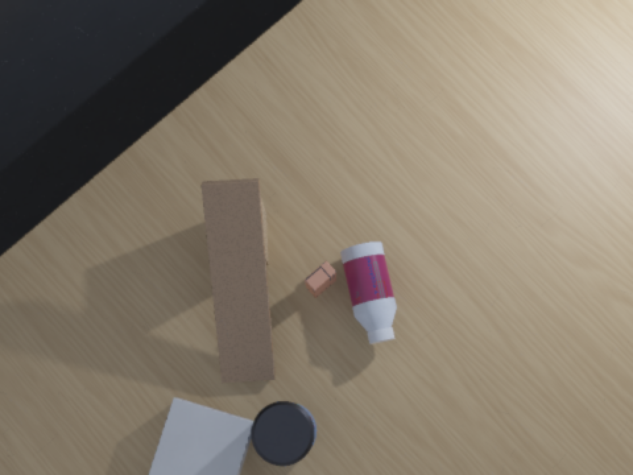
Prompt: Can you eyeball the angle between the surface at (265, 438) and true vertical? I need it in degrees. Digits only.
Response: 90

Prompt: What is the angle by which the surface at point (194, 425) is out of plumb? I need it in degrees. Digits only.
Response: 90

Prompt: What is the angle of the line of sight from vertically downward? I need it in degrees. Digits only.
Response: 12

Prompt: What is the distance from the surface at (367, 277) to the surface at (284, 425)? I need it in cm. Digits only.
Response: 20.1

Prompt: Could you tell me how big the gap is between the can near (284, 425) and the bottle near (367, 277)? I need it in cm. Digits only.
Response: 10.4

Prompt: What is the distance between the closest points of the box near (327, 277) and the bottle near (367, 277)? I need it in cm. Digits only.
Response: 1.1

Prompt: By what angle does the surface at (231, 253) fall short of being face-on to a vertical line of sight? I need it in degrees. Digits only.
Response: 30

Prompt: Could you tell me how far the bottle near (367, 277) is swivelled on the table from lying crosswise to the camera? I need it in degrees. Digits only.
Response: 78

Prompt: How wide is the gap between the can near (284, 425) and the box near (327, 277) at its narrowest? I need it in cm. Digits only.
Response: 12.6

